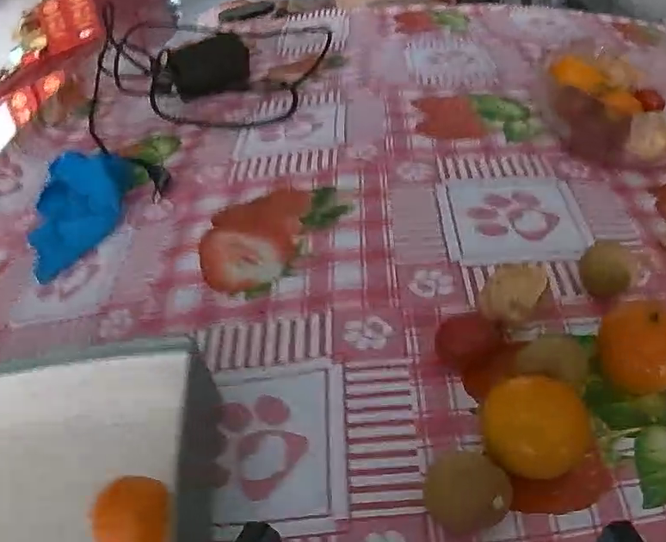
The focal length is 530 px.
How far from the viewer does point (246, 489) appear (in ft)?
0.568

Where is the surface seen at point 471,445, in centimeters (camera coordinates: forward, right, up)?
(17.2, 4.7, -6.0)

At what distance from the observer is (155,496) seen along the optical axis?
14.1 centimetres

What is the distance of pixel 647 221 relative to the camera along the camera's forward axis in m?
0.252

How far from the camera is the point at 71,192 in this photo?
333 mm

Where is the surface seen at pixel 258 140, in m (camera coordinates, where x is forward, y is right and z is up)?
(0.358, -0.053, 0.091)

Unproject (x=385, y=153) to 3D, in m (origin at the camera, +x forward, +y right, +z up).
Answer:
(0.322, 0.030, 0.073)

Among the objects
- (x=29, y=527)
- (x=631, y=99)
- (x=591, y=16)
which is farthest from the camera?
(x=591, y=16)

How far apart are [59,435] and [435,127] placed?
0.283 metres

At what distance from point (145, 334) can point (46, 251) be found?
0.113 metres

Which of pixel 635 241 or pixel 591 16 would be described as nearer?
pixel 635 241

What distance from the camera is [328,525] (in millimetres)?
158

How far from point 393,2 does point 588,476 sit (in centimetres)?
84.9

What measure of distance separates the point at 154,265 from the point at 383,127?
0.171 m

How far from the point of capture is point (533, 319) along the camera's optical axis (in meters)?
0.210

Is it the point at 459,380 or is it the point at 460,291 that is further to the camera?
the point at 460,291

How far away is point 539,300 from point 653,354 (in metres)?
0.051

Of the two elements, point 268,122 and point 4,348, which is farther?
point 268,122

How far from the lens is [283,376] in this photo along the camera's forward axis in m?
0.208

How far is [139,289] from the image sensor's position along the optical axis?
0.863 feet

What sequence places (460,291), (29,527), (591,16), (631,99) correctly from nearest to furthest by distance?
(29,527) < (460,291) < (631,99) < (591,16)

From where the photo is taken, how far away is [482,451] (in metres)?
0.155
